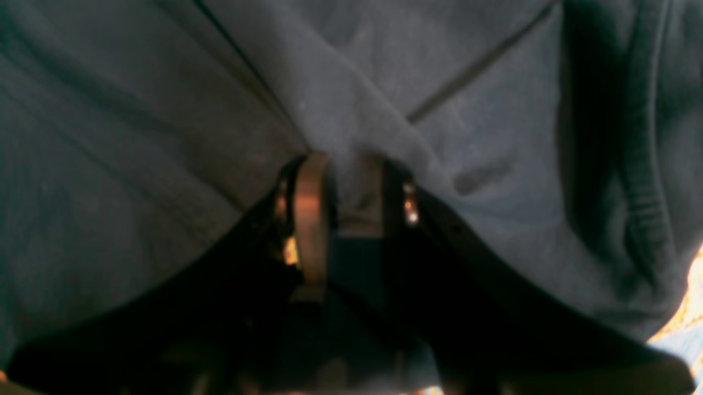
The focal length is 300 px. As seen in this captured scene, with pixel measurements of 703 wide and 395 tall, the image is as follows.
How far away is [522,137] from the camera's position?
0.113m

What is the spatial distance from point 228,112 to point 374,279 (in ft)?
0.259

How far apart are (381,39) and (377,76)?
0.013m

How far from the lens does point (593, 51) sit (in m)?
0.107

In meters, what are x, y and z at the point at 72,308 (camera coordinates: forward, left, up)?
(0.113, 0.106, -0.042)

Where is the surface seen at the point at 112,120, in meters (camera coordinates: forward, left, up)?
(0.109, 0.087, 0.028)

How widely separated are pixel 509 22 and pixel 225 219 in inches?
4.98

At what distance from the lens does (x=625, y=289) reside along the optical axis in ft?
0.363

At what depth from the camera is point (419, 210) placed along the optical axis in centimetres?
8.5

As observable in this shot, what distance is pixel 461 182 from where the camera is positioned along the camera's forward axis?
110 millimetres

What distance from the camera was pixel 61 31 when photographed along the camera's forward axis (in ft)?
0.336

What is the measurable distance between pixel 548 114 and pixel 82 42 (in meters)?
0.170

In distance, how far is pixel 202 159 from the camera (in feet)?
0.359

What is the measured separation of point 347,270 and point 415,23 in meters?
0.092

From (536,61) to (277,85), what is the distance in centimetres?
9.5

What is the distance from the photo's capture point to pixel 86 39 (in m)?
0.103

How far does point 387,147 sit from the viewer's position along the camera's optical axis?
4.22 inches

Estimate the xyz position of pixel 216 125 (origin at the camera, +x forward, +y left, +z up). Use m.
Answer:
(0.108, 0.049, 0.026)
